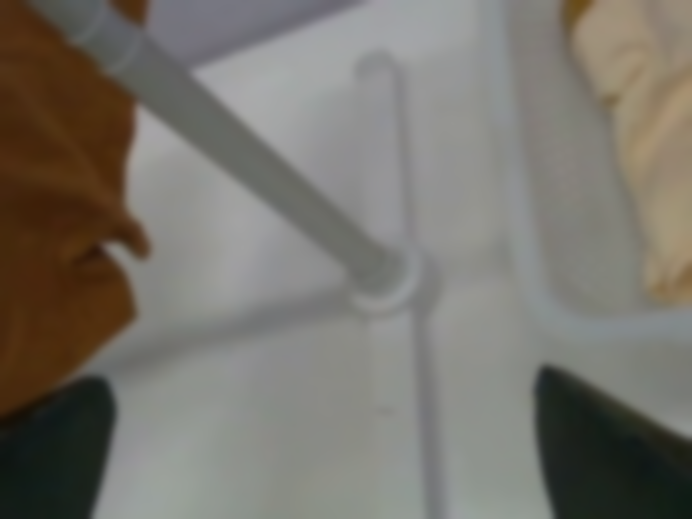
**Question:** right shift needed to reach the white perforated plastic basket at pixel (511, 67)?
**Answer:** yes

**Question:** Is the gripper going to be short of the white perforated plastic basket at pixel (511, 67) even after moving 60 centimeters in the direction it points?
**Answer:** no

